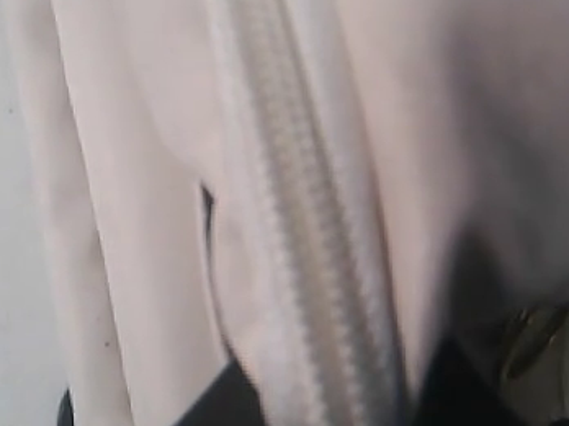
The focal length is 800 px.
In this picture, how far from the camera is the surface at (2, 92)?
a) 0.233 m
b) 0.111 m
a
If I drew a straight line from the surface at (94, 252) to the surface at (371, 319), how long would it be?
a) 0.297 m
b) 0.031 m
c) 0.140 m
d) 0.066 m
c
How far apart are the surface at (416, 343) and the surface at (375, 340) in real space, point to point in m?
0.006 m
